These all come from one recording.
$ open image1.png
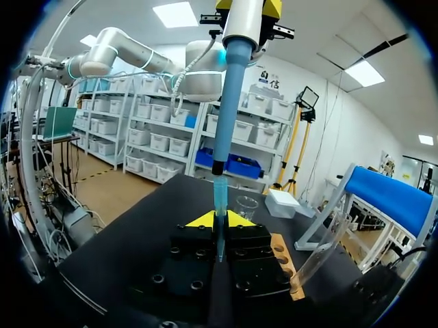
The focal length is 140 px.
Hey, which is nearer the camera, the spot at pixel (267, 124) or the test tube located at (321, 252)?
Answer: The test tube located at (321, 252).
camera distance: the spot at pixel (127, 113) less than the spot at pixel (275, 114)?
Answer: No.
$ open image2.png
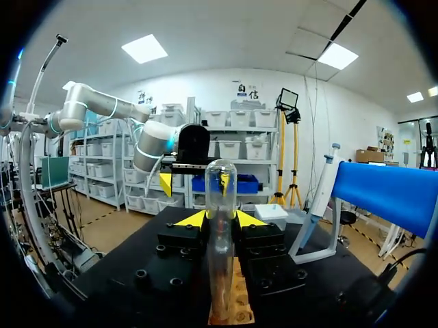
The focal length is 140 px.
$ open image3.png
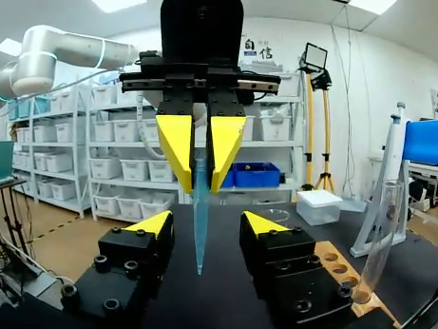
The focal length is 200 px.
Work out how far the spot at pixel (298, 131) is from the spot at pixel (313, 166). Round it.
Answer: Approximately 0.5 meters.
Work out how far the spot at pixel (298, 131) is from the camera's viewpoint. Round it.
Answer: Approximately 2.1 meters.
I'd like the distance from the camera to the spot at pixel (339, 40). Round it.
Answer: Approximately 2.1 meters.
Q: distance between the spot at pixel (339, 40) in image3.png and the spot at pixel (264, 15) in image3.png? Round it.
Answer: Approximately 1.1 meters.
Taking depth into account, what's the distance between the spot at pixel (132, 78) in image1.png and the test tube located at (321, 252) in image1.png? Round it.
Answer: Approximately 2.7 meters.
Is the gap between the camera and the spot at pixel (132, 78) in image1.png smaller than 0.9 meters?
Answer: No.
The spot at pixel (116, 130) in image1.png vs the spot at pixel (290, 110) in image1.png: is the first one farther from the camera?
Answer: Yes.
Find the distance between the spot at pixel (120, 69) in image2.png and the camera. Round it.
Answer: Approximately 1.9 meters.
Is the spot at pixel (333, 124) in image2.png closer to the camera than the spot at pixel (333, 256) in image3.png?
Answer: No.
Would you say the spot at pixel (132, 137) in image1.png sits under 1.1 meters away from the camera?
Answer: No.
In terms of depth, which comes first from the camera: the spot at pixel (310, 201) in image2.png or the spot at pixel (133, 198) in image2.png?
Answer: The spot at pixel (133, 198) in image2.png.
